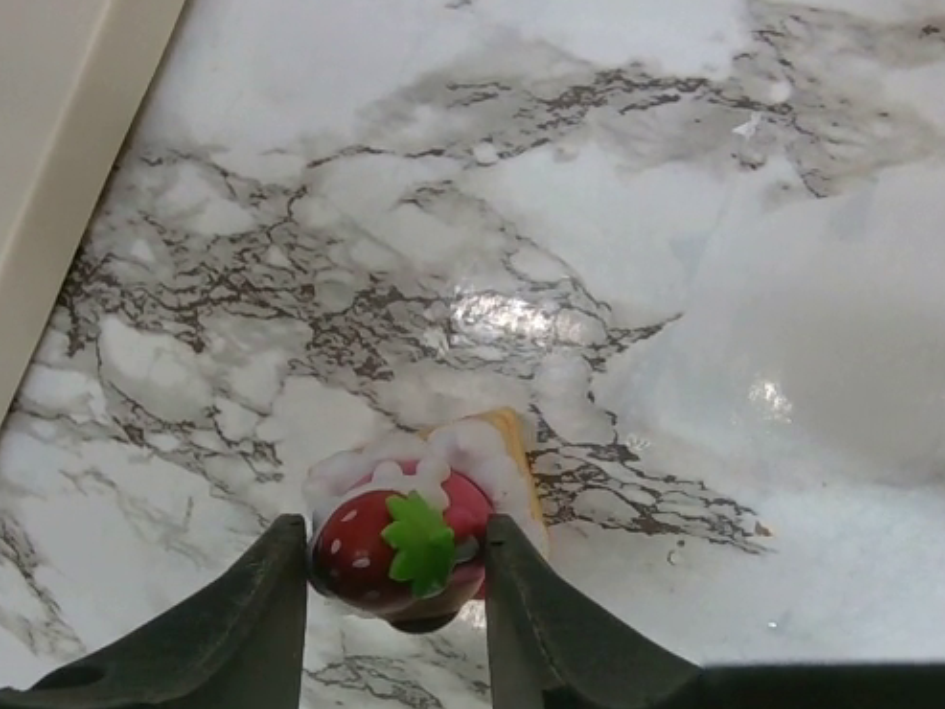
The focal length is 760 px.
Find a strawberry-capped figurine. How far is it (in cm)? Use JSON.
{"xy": [405, 504], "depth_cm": 13.6}
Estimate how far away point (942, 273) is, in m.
0.160
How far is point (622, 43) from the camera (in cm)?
17.2
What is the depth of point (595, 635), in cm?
8.6
